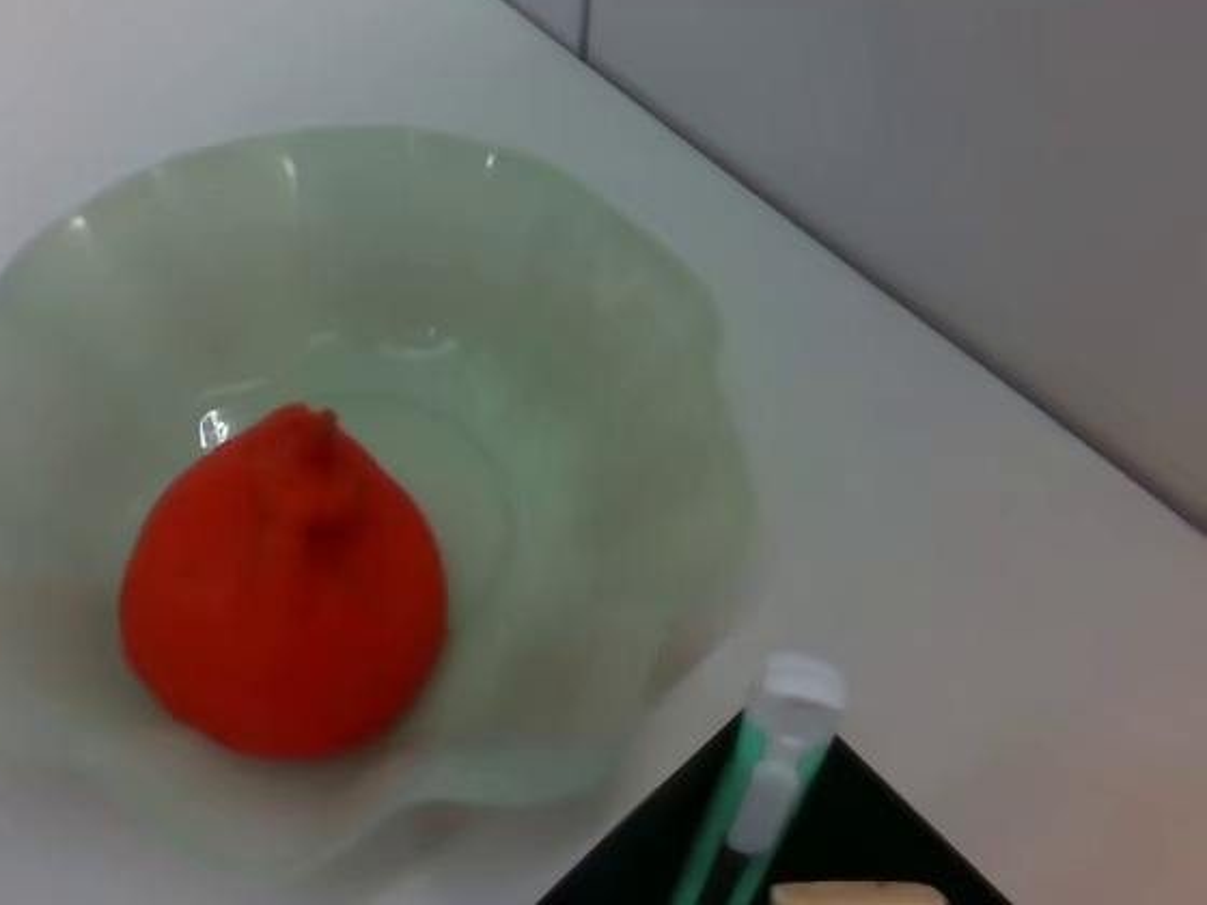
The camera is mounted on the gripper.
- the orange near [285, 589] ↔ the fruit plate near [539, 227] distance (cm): 15
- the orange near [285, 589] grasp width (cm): 8
